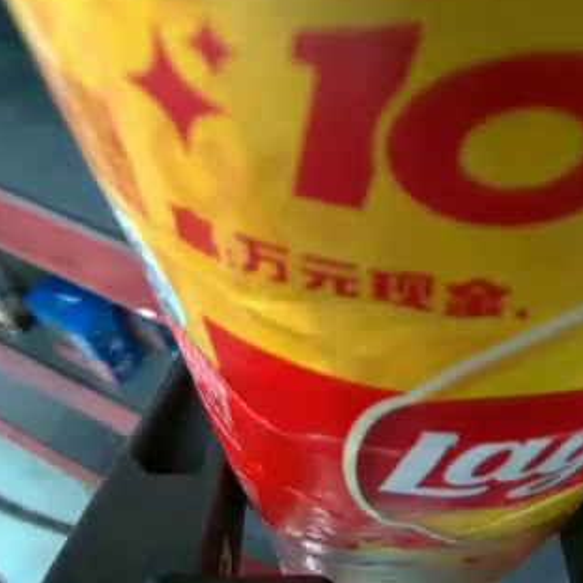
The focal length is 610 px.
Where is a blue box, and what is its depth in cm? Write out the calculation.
Position in the image: (83, 318)
Edges: (41, 282), (131, 371)
Size in pixels = √((131 - 41)² + (371 - 282)²) = 127 px
Real size ≈ 14.9 cm
Distance = focal length · real size / size in pixels = 610 · 14.9 / 127 = 71.6 cm
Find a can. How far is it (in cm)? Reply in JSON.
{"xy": [469, 180], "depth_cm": 3.9}
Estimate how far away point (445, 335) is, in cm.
5.0
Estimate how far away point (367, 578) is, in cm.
9.5
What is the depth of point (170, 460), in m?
0.089
